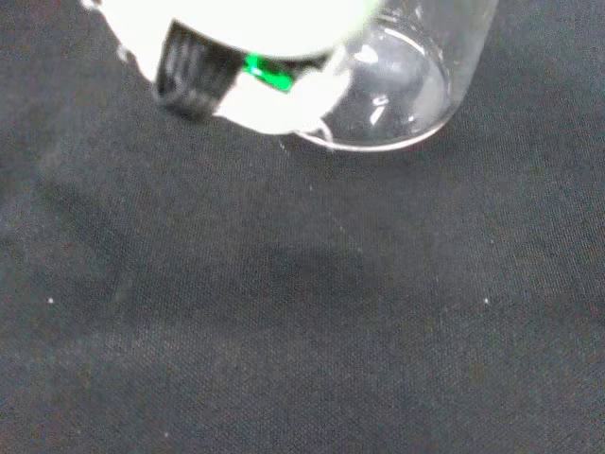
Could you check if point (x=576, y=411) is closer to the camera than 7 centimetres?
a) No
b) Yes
a
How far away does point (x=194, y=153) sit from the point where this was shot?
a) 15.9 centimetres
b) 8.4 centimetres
a
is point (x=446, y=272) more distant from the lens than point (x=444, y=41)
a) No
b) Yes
a
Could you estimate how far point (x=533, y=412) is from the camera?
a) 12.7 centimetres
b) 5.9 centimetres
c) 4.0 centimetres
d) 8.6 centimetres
a
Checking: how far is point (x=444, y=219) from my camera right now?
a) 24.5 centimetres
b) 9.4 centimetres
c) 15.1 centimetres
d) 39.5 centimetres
c
